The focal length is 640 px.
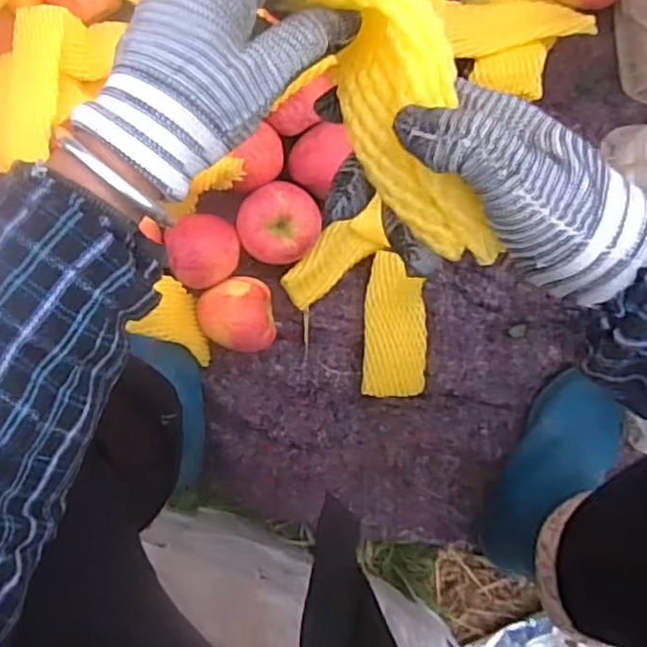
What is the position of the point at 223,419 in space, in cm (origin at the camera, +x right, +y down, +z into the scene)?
(-11.3, 10.0, 70.2)

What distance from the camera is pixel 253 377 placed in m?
0.716

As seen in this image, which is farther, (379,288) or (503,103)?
(379,288)

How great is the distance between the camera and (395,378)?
2.326ft

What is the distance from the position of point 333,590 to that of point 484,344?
37.9cm

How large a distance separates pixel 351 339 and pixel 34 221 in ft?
1.753

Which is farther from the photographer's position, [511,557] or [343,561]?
[511,557]

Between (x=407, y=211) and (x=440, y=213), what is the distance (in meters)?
0.012

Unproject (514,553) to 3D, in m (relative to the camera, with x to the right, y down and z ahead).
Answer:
(0.172, 0.214, 0.709)

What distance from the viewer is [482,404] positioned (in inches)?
29.44

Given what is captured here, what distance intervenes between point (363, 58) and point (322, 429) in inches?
20.27

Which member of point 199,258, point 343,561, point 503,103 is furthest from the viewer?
point 199,258

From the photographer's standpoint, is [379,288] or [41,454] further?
[379,288]

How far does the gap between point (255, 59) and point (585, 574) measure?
494mm

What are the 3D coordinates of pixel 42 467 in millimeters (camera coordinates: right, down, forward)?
(-102, 52, 225)

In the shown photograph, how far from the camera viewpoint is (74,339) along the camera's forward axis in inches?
8.32

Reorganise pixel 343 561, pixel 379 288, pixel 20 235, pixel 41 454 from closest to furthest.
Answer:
pixel 20 235 < pixel 41 454 < pixel 343 561 < pixel 379 288

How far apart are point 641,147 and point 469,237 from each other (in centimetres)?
50.1

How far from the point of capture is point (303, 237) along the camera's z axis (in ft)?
2.099

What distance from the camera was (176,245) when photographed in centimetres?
61.9

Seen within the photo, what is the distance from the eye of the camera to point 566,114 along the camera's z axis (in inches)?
28.92

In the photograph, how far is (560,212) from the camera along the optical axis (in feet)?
0.794

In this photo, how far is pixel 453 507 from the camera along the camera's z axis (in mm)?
747
